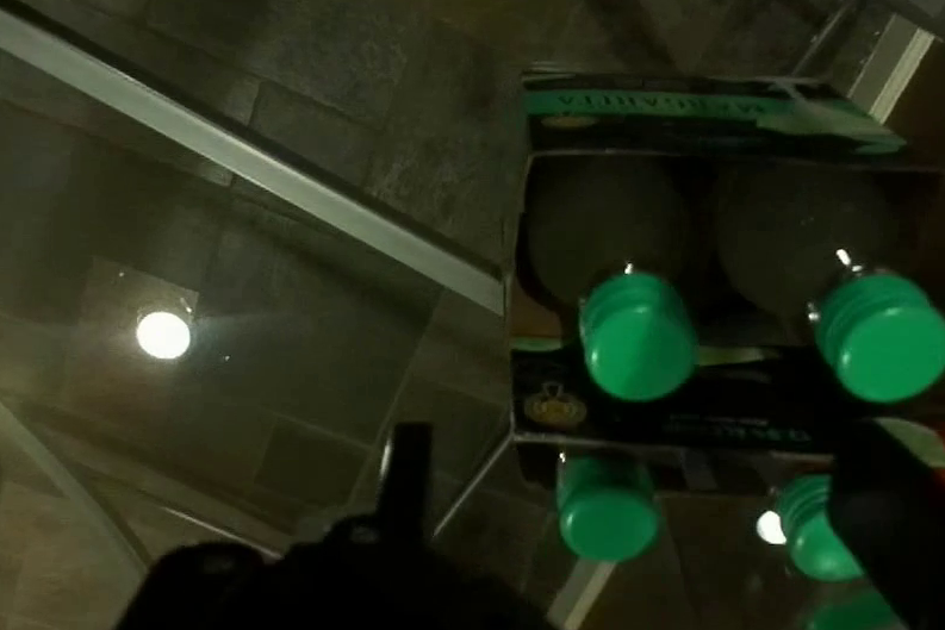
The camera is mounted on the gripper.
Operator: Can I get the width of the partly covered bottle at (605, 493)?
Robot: 25 mm
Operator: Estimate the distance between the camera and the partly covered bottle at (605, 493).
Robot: 214 mm
